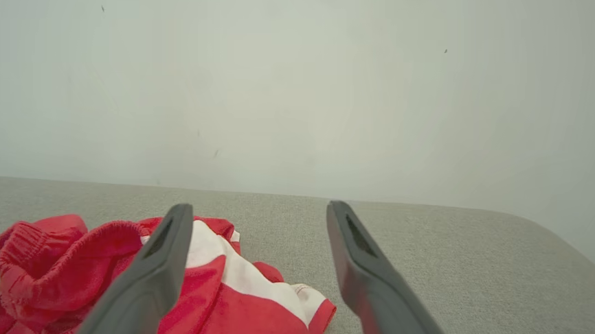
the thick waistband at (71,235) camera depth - 19.7 centimetres
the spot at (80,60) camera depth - 59.1 centimetres
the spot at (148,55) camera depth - 58.9 centimetres
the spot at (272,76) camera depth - 59.8 centimetres
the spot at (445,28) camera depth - 57.3 centimetres
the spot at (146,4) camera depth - 56.6 centimetres
